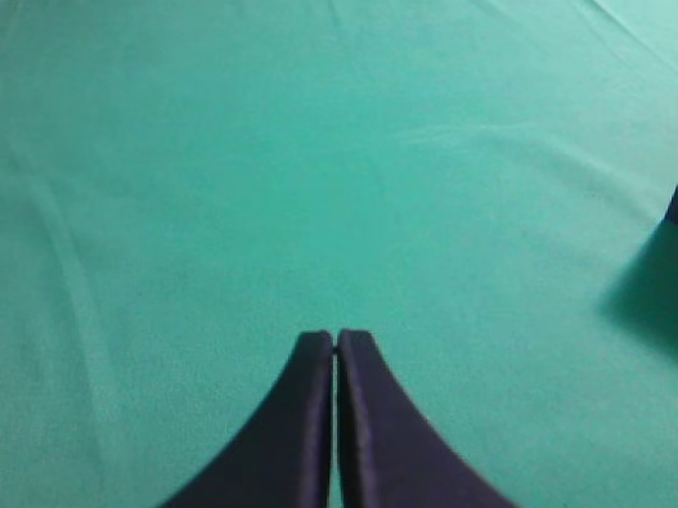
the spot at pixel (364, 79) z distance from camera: 43.9 cm
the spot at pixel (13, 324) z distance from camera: 29.9 cm
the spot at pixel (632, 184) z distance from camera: 35.1 cm
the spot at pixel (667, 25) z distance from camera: 48.4 cm
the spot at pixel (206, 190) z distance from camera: 36.1 cm
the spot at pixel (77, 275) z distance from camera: 31.8 cm
